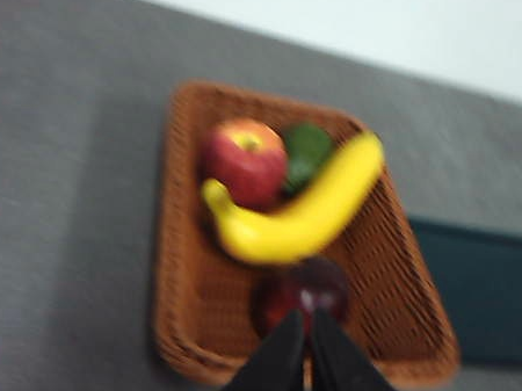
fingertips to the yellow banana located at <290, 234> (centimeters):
26
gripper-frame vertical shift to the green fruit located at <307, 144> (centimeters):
4 down
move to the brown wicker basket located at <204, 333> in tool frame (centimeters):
7 to the left, 14 down, 19 forward
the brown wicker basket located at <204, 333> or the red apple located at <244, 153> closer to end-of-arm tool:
brown wicker basket
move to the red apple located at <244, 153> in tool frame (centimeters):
5 to the left, 4 down, 27 forward
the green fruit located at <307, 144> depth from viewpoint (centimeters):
45
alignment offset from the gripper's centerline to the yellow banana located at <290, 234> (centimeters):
1 to the left, 9 down
